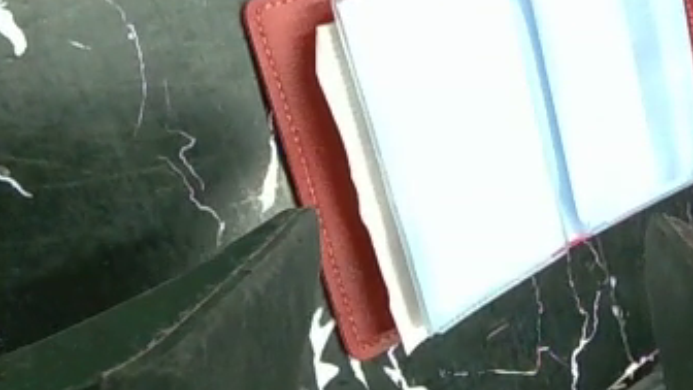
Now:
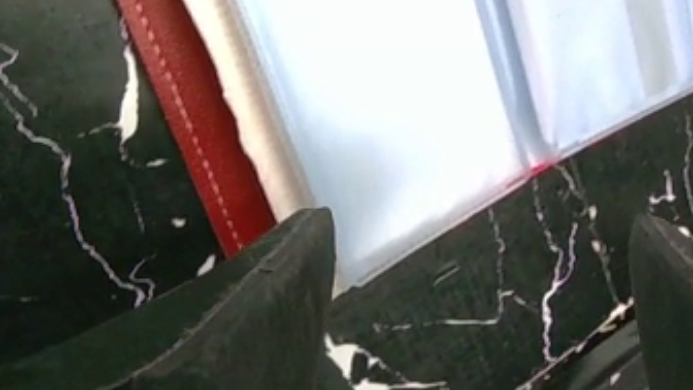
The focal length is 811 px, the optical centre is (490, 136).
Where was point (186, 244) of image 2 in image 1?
hidden
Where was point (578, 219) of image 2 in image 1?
[601, 287]
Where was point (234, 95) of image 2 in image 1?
[358, 176]
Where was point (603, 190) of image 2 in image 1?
[621, 264]
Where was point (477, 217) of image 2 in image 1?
[525, 283]
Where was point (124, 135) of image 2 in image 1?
[265, 205]
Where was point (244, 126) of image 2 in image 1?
[363, 200]
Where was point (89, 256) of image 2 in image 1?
hidden
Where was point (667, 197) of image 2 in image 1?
hidden
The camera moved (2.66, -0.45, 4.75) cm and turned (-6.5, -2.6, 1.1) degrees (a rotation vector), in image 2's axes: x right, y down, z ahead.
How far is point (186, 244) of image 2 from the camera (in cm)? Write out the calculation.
In image 1: hidden, so can't triangulate
Estimated depth ≈ 17.7 cm
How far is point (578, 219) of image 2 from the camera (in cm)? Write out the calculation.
In image 1: (601, 287)
Lens distortion: small
With the camera's turn undone = (601, 287) rotated by (6.5, 2.6, -1.1) degrees = (639, 192)
Parallax in x = 639 - 578 = 61 px
Pixels from centre = 639 - 490 = 149 px
Depth = (focal length × move right - pixels from centre × move ahead) / parallax = (811 × 2.66 - 149 × 4.75) / 61 = (2157.26 - 707.75) / 61 = 1449.51 / 61 = 23.8 cm
